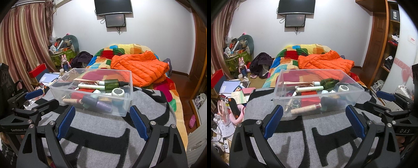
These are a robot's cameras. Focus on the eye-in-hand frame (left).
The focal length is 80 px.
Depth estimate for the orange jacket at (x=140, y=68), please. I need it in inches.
I'd estimate 19.3 inches.

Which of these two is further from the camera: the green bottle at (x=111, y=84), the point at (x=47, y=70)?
That would be the point at (x=47, y=70).

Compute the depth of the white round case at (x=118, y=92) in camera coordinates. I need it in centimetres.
23.5 centimetres or so.

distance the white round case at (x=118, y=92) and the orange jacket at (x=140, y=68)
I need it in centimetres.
35.9 centimetres

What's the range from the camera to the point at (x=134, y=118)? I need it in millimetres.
Around 94 millimetres.

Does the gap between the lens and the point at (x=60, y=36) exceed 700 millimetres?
Yes.

